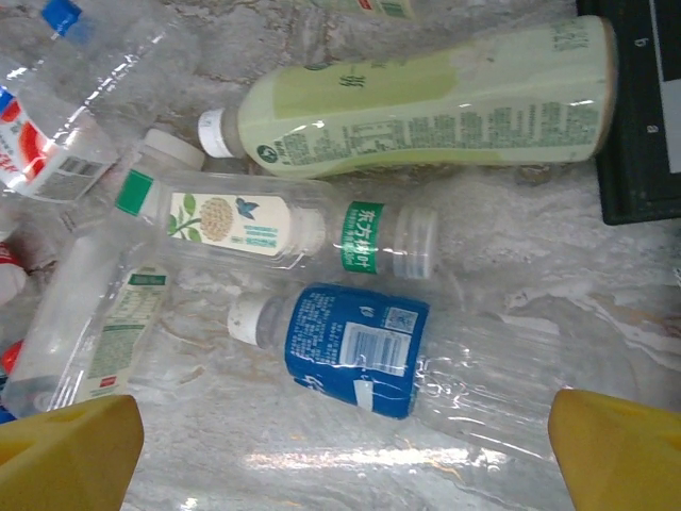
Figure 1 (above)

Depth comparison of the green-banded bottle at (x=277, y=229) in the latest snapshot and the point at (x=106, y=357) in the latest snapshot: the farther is the point at (x=106, y=357) in the latest snapshot.
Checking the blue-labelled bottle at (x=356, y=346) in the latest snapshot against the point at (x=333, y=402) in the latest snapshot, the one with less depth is the blue-labelled bottle at (x=356, y=346) in the latest snapshot.
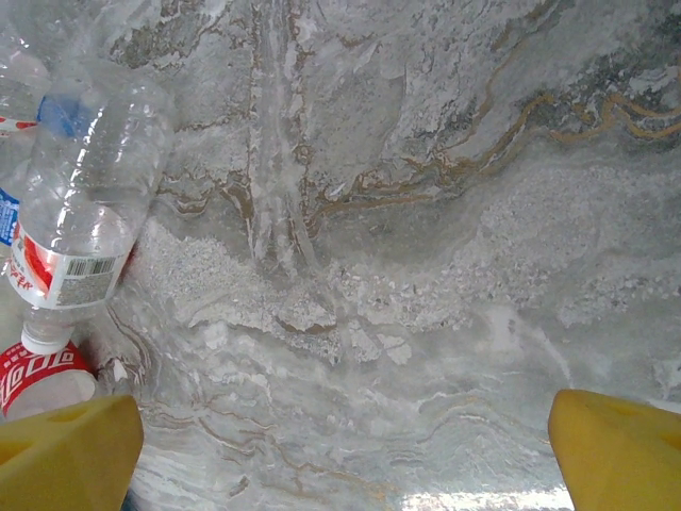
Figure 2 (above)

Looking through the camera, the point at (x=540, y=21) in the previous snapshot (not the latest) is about 9.2in away.
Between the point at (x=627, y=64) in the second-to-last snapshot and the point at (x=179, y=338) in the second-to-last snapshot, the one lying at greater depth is the point at (x=179, y=338) in the second-to-last snapshot.
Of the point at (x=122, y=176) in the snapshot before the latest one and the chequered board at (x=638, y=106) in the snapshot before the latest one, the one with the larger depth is the point at (x=122, y=176) in the snapshot before the latest one.
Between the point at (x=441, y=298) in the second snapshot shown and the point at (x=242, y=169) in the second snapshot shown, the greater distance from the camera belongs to the point at (x=242, y=169) in the second snapshot shown.
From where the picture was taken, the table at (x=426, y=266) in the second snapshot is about 6.6in away.
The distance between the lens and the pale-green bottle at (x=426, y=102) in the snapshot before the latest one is 7.7in.
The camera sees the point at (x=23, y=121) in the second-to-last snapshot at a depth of 10.6in.
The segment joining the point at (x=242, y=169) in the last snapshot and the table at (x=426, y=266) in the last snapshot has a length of 4.7in.
